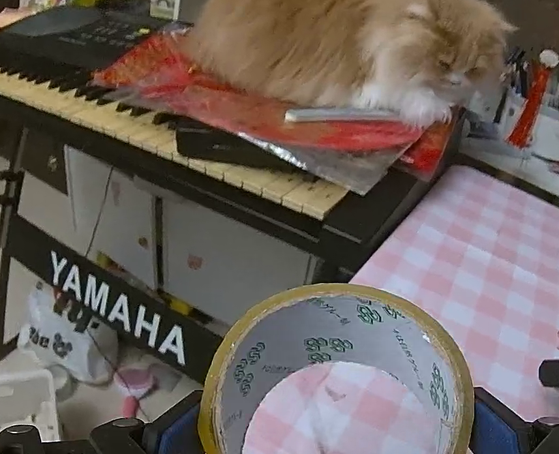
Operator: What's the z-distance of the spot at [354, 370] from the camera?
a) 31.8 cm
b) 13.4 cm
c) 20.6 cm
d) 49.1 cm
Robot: a
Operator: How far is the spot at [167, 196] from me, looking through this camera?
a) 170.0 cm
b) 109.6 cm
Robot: b
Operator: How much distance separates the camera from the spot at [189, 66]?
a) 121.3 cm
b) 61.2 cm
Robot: b
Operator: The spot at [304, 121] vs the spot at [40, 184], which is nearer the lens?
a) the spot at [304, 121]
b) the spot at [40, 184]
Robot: a
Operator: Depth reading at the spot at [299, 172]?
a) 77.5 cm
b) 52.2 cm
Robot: b
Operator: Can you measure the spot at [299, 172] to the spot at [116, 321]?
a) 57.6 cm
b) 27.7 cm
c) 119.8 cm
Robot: a
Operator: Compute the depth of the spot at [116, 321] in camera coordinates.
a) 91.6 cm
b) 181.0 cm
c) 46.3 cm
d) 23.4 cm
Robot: a
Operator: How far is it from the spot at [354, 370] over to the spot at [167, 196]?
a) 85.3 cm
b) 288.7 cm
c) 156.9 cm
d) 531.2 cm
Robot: a
